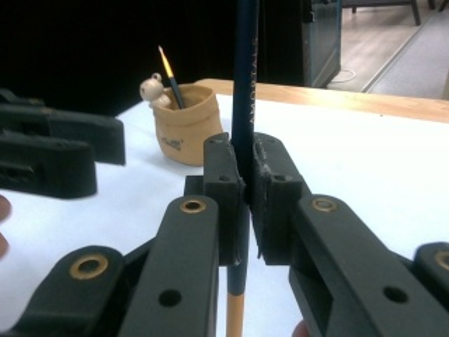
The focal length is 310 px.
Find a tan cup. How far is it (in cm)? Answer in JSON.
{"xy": [187, 125], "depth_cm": 33.4}
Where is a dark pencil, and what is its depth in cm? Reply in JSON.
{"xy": [166, 62], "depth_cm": 37.8}
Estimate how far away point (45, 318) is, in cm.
4.7
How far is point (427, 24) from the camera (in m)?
2.725
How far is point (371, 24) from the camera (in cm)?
307.7
